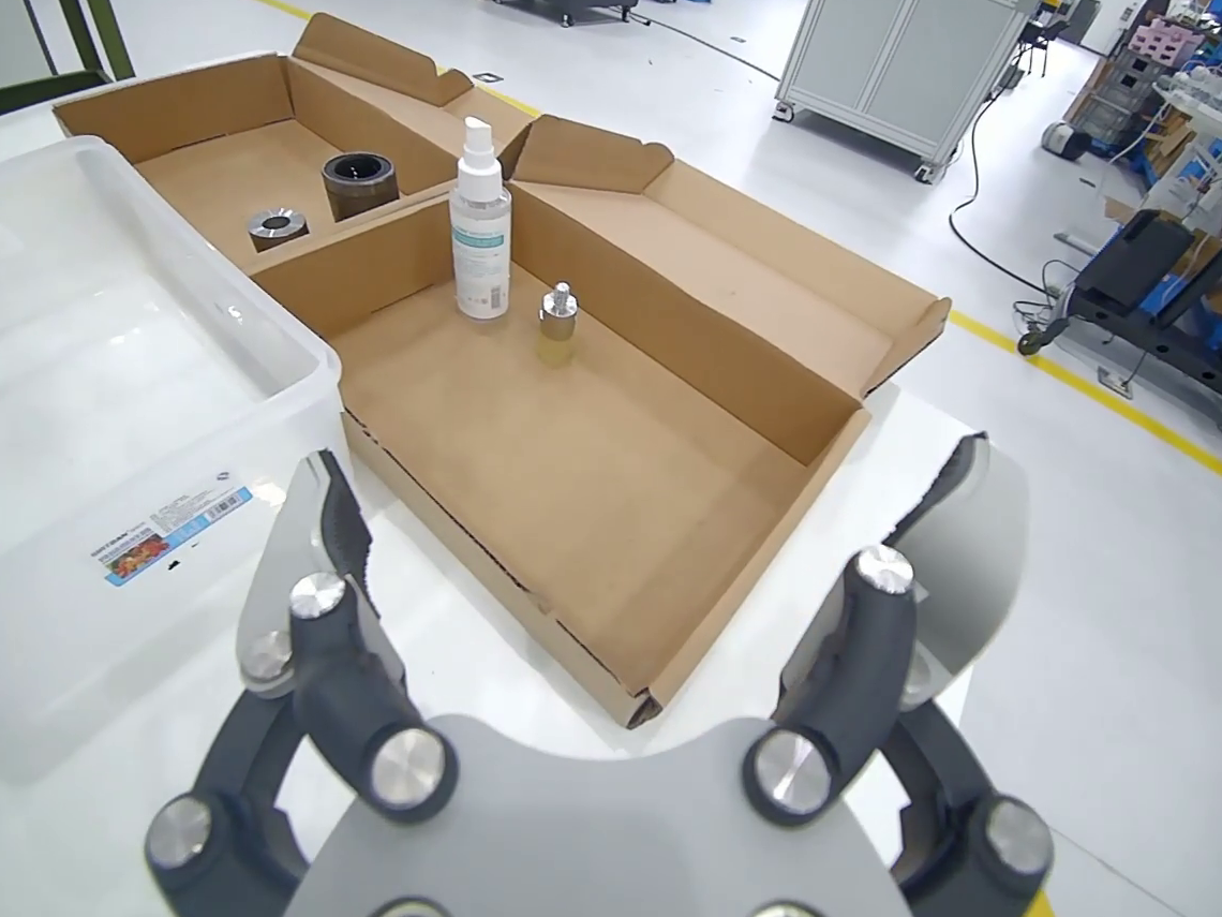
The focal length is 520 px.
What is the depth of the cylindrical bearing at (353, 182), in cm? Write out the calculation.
True size: about 5.1 cm
Endpoints: (326, 192), (394, 169)
Size in pixels = sqrt((394 - 326)^2 + (192 - 169)^2) = 72 px
Distance from the camera = focal length * true size / size in pixels = 520 * 5.1 / 72 = 36.8 cm
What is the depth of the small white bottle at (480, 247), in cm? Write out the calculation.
True size: about 13.5 cm
Endpoints: (480, 120), (480, 320)
Size in pixels = 320 - 120 = 200 px
Distance from the camera = focal length * true size / size in pixels = 520 * 13.5 / 200 = 35.1 cm
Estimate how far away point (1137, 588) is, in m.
1.069
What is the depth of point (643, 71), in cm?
273.9
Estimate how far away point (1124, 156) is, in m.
3.267
